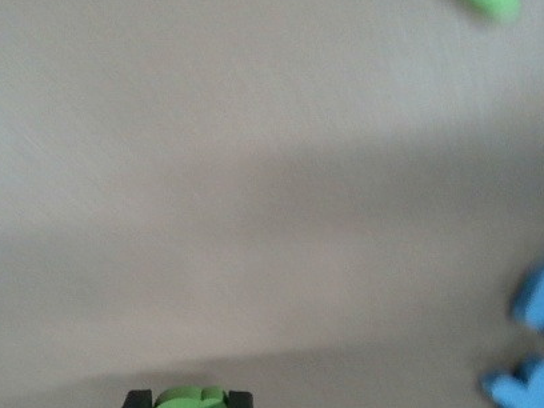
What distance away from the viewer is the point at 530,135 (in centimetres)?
18.8

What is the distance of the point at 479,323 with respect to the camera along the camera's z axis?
19.1 cm

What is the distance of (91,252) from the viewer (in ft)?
0.569

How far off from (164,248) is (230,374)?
0.051 m

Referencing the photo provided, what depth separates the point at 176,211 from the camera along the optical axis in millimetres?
176

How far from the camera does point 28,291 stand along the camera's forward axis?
0.172 m

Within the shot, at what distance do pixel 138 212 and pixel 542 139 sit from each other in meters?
0.141

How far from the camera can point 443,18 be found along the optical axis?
182mm

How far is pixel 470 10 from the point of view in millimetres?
182

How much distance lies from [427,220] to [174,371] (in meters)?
0.104

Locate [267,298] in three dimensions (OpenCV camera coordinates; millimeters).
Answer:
(-2, 33, 182)

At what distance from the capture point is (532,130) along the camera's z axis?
188 mm

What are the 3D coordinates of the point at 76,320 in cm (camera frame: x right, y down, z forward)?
(-6.9, 4.1, 17.4)

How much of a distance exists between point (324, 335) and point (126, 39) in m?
0.122

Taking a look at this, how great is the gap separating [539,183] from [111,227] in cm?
14.9

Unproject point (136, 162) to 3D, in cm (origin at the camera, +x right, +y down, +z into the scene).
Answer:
(-4.6, -1.4, 17.3)

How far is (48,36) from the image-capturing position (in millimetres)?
167
